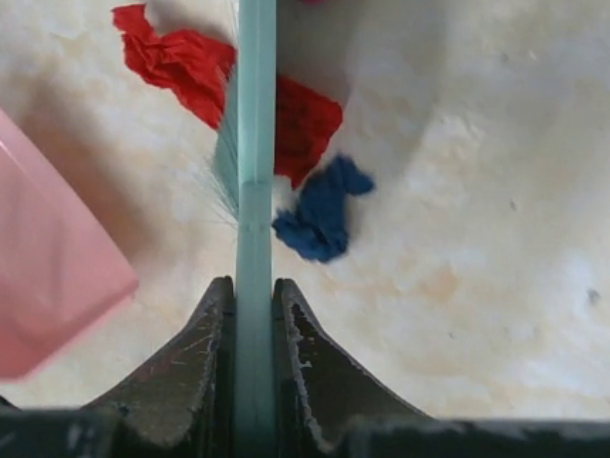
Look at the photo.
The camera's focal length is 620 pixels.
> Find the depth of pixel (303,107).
Roughly 24.2 cm.
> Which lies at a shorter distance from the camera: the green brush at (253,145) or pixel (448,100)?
The green brush at (253,145).
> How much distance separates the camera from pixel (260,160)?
Roughly 12.9 cm.
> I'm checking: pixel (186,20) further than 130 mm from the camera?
Yes.
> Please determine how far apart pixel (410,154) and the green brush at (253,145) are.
Roughly 12.6 cm.
